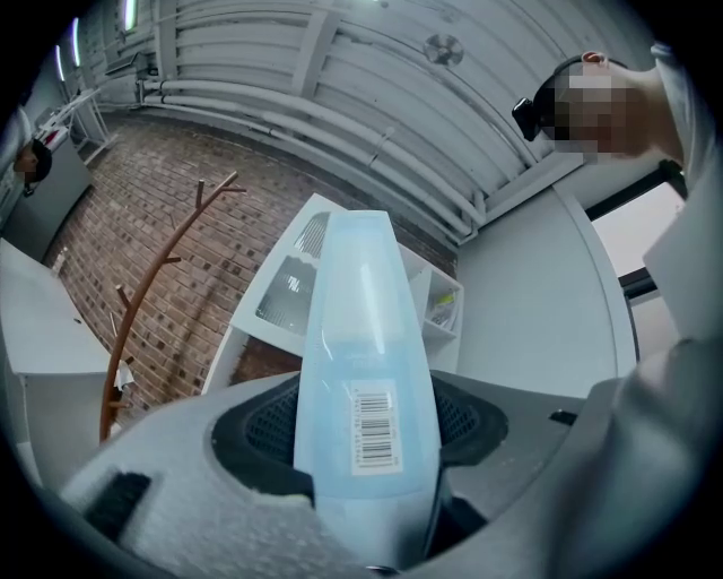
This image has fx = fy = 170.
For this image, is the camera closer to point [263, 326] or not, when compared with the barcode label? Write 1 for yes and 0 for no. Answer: 0
